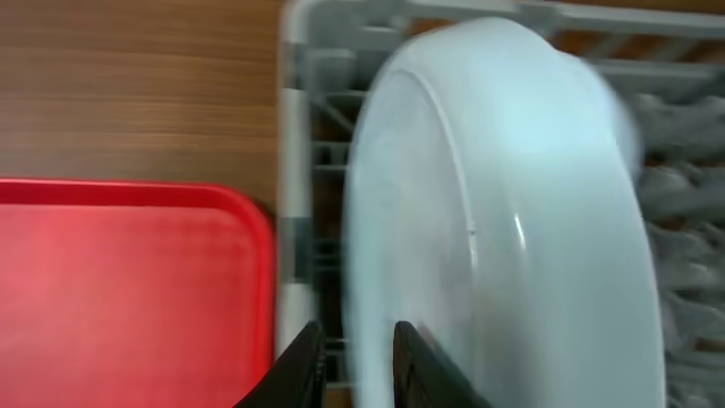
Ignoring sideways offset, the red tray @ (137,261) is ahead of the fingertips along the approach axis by 5.1 in.
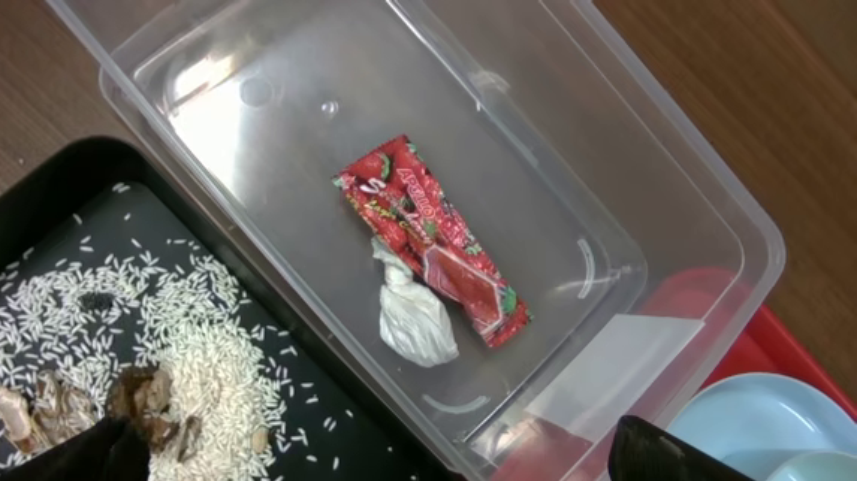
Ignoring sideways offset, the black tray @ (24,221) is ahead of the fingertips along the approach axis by 6.3 in.
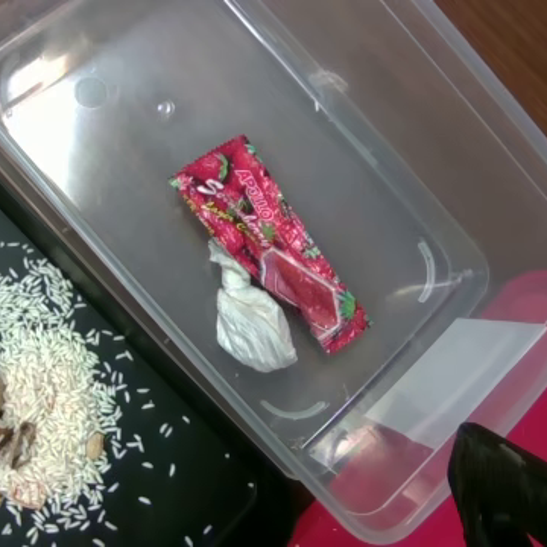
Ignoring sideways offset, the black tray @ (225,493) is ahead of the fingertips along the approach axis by 4.9 in.
